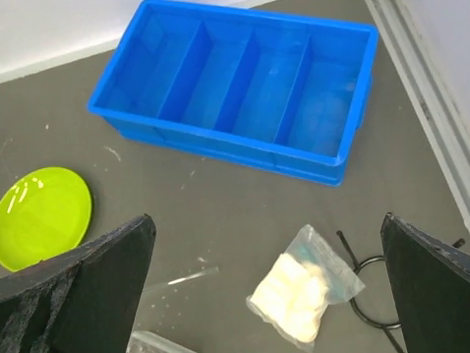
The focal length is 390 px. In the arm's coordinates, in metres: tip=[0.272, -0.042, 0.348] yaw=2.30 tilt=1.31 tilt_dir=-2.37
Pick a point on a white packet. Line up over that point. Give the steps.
White packet: at (309, 279)
Spot straight below the gripper: (314, 304)
Offset right in the image ≈ -0.004 m
Offset up in the image ≈ 0.026 m
Image right, in the arm's axes = (cos(yaw), sin(yaw)) = (cos(2.30), sin(2.30)) = (-0.666, 0.746)
Image up, in the arm's axes = (-sin(yaw), cos(yaw)) = (-0.746, -0.666)
Move = offset right × image right + offset up × image up = -0.004 × (-0.666, 0.746) + 0.026 × (-0.746, -0.666) = (-0.017, -0.020) m
Target = tip + move = (0.272, -0.042) + (-0.017, -0.020) = (0.255, -0.062) m
Length of the move = √((-0.017)² + (-0.020)²) = 0.026 m
Lined up already (within 0.02 m)? 0.026 ≥ 0.02, so no
